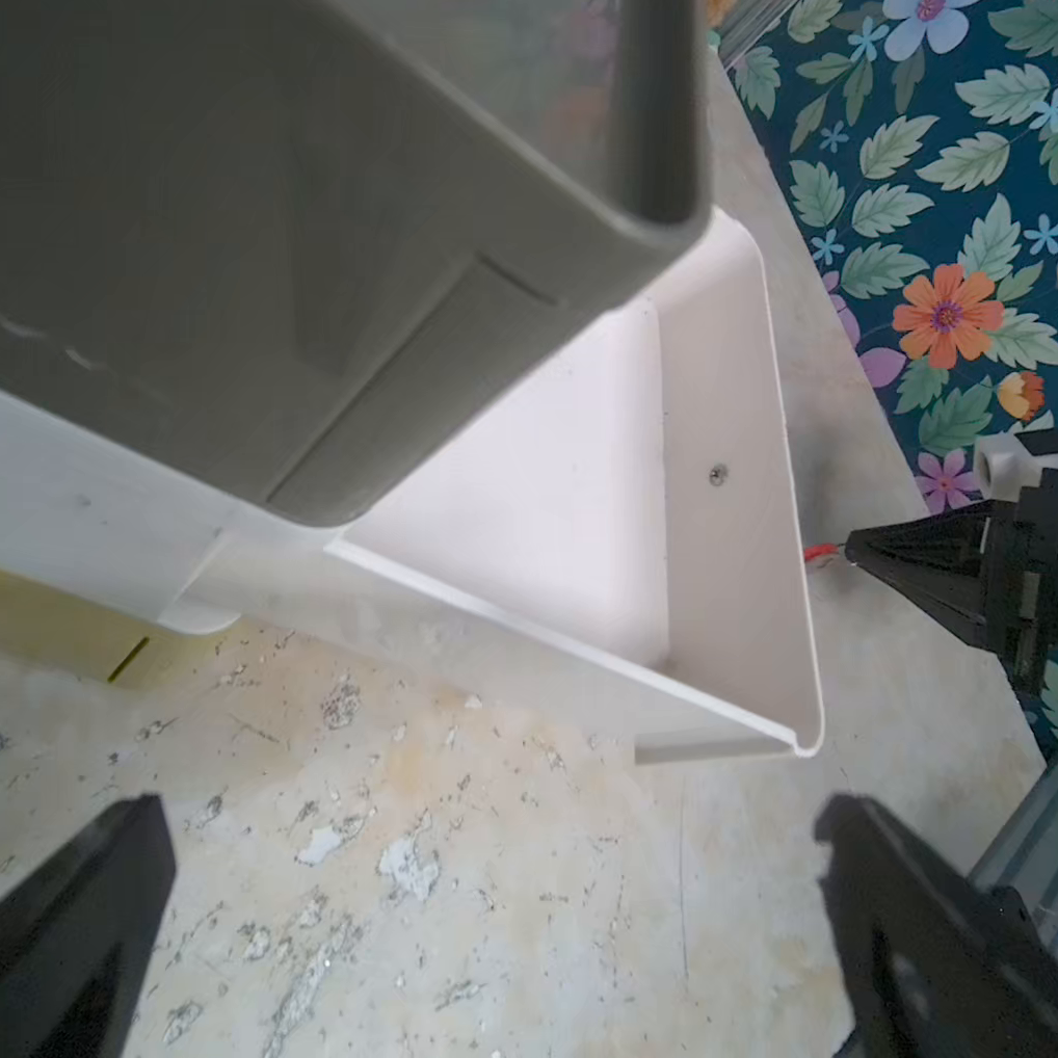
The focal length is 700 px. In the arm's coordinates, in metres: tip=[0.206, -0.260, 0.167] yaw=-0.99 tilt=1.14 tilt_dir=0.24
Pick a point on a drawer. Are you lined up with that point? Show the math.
Drawer: pixel (722, 458)
Where the gripper would land, going straight down: (195, 874)
Gap right in the picture: about 0.145 m
Gap up in the picture: about 0.132 m
Picture right, in the arm's axes = (cos(yaw), sin(yaw)) = (cos(-0.99), sin(-0.99)) = (0.549, -0.836)
Picture up, in the arm's axes = (-sin(yaw), cos(yaw)) = (0.836, 0.549)
Move = gap right * picture right + gap up * picture up = 0.145 * (0.549, -0.836) + 0.132 * (0.836, 0.549) = (0.190, -0.049) m
New position = tip + move = (0.206, -0.260) + (0.190, -0.049) = (0.396, -0.309) m
Distance to move = sqrt(0.190^2 + (-0.049)^2) = 0.196 m
Lined up (within 0.02 m)? 0.196 >= 0.02, so no
